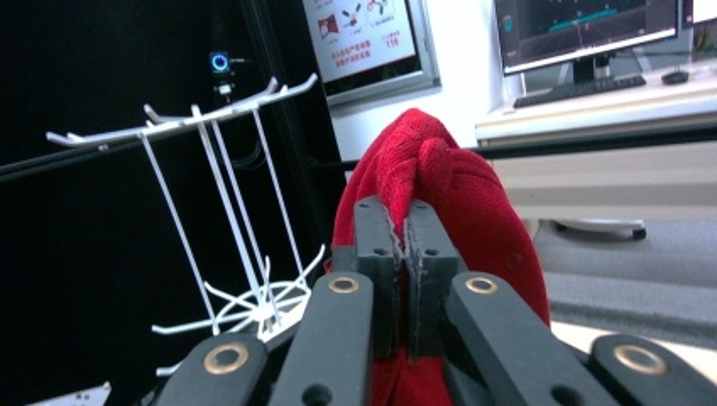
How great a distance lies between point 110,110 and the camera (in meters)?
1.16

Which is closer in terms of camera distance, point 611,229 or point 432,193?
point 432,193

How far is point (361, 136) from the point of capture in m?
1.71

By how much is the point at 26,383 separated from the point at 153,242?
499mm

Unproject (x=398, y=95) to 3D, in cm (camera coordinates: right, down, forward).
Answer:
(16.6, -44.0, 151.1)

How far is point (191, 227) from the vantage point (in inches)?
53.91

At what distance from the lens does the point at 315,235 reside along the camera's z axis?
5.715 feet

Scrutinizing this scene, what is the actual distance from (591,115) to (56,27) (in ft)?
5.30

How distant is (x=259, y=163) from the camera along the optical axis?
1565mm

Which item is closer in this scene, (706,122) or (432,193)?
(432,193)

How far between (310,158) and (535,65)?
1.06 meters

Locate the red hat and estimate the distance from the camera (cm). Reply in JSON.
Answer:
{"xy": [457, 186], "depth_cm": 13.7}

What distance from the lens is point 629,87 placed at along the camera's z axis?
1268mm

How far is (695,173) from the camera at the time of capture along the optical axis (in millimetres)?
1079

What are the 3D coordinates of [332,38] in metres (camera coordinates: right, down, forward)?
(-0.110, -0.704, 1.569)

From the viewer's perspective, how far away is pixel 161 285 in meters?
1.29

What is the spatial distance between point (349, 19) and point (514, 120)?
77.2 centimetres

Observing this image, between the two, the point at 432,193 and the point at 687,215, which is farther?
the point at 687,215
